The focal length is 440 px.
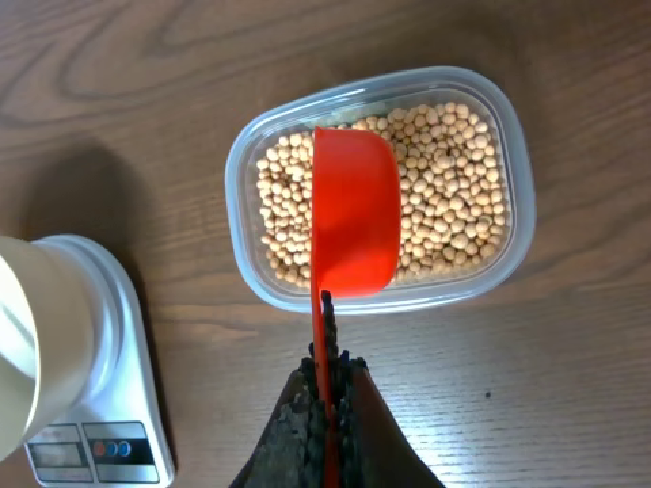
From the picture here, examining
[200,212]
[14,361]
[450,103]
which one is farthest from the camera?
[14,361]

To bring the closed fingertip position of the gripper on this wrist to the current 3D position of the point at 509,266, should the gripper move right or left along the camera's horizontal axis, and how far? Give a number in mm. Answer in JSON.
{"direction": "right", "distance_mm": 89}

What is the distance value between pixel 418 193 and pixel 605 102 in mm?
126

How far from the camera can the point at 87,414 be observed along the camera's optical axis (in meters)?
0.366

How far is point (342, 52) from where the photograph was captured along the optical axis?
0.992 ft

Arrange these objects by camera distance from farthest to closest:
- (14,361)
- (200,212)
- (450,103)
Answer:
(14,361) → (200,212) → (450,103)

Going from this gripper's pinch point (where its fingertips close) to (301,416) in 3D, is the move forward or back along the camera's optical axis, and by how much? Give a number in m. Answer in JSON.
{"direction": "back", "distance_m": 0.024}

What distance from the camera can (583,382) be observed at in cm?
26.4

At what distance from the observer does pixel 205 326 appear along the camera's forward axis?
0.348m

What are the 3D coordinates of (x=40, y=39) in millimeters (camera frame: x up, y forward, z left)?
(187, 393, 262)

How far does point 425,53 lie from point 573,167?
0.115 meters

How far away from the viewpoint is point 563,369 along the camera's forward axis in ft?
0.875

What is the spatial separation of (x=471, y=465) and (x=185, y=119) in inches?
12.74

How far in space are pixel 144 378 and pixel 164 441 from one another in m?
0.055

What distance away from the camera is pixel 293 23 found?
0.313 meters

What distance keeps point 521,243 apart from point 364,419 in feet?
0.541

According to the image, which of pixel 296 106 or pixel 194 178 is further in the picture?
pixel 194 178

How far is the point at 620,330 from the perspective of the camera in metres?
0.256

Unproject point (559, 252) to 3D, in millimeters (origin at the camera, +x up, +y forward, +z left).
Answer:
(-5, 265, -140)

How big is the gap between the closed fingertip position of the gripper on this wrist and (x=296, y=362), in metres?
0.236

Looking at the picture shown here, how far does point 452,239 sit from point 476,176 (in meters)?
0.034

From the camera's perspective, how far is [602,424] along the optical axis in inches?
10.28

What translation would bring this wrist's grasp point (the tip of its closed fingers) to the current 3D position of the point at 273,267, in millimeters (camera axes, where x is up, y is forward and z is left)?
(20, 163, 28)

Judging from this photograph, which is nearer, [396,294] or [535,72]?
[396,294]

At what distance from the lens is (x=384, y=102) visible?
0.233 meters

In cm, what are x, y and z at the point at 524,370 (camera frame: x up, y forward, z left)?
(-7.9, 27.4, -12.3)
